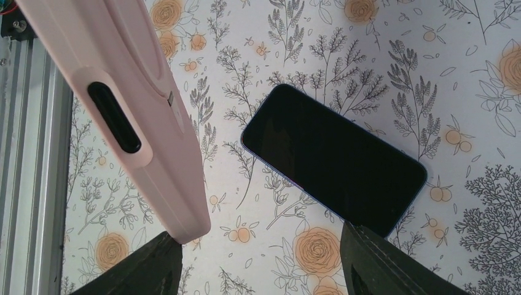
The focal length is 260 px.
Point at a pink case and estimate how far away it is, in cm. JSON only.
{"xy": [96, 33], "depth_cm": 6.2}
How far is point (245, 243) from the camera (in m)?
0.23
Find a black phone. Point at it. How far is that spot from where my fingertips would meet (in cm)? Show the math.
Where the fingertips would meet: at (266, 243), depth ~ 9.5 cm
Black phone: at (360, 177), depth ~ 21.3 cm
Ahead = object depth - fingertip depth = 21.3 - 9.5 = 11.8 cm
Right of the fingertips ~ 7.8 cm
Down from the fingertips ~ -1.1 cm
Straight-line distance = sqrt(ahead**2 + right**2 + down**2) = sqrt(11.8**2 + 7.8**2 + (-1.1)**2) = 14.2 cm
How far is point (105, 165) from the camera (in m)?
0.28
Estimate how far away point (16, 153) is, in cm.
30.8
